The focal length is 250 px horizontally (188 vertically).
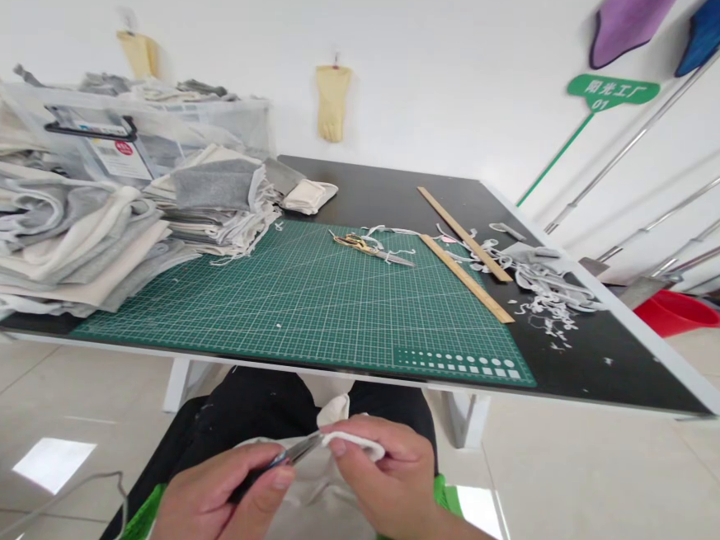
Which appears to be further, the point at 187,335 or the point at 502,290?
the point at 502,290

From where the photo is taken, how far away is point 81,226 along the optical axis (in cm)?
32.6

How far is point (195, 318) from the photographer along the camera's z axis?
0.355 meters

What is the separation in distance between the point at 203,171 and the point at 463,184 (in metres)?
1.083

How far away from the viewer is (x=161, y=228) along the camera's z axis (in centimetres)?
41.3

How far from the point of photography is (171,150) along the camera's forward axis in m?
0.562

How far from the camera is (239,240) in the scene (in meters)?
0.517

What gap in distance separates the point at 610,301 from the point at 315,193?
0.757 meters

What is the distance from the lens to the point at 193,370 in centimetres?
87.3

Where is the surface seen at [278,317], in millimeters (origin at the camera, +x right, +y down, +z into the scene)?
(-124, 96, 376)

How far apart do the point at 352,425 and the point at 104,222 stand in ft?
1.502

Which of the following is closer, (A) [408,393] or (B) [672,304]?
(A) [408,393]

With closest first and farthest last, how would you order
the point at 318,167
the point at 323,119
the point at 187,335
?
1. the point at 187,335
2. the point at 323,119
3. the point at 318,167

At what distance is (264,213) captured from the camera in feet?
2.049

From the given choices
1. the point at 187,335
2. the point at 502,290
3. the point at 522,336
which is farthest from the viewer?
the point at 502,290

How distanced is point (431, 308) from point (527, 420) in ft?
2.930

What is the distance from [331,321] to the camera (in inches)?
15.02

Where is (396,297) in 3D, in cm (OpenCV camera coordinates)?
(6.4, 6.4, 45.1)

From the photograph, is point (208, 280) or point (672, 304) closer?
point (208, 280)

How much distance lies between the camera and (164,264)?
1.393 ft

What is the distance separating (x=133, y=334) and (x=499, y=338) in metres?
0.528

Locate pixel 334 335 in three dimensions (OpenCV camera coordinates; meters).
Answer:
(-0.038, 0.126, 0.362)

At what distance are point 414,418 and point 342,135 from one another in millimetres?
1350
